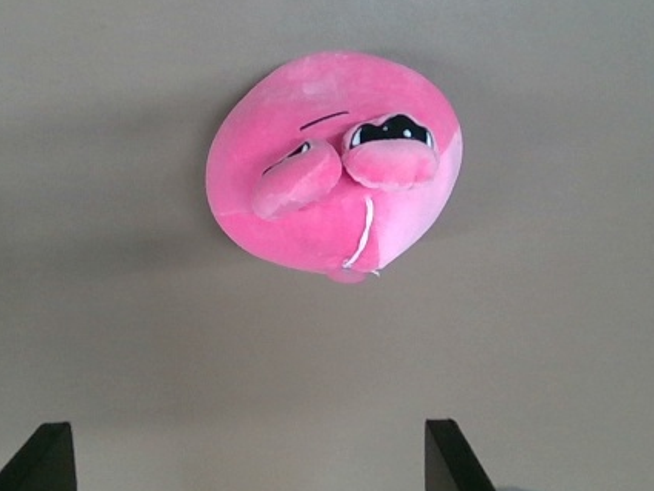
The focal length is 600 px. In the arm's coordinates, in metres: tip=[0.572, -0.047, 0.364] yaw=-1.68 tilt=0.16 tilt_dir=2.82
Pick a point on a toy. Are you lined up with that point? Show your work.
Toy: at (336, 159)
Going straight down, the gripper lands at: (279, 223)
Offset right in the picture: about 0.034 m
Offset up in the picture: about 0.041 m
Picture right, in the arm's axes = (cos(yaw), sin(yaw)) = (cos(-1.68), sin(-1.68)) = (-0.109, -0.994)
Picture up, in the arm's axes = (-sin(yaw), cos(yaw)) = (0.994, -0.109)
Move = offset right * picture right + offset up * picture up = 0.034 * (-0.109, -0.994) + 0.041 * (0.994, -0.109) = (0.037, -0.038) m
New position = tip + move = (0.572, -0.047) + (0.037, -0.038) = (0.609, -0.085) m
Length of the move = sqrt(0.037^2 + (-0.038)^2) = 0.053 m
Lined up (within 0.02 m)? 0.053 >= 0.02, so no
